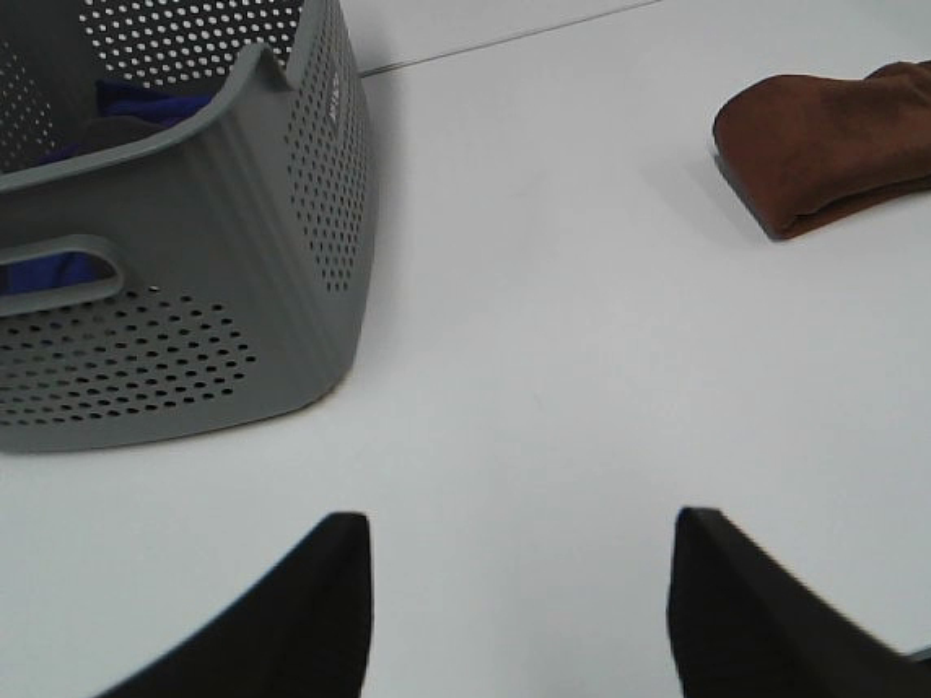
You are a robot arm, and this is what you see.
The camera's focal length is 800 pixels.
What's the left-right separation from the fingertips to the cloth at pixel <816, 150>, in cm?
Right 18.6 centimeters
What's the forward offset of the basket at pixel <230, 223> from the fingertips along the tool axis, in cm?
Approx. 25.4 centimeters
How far left or right should I steer the arm to line up with the basket, in cm?
Left 12.3 centimeters
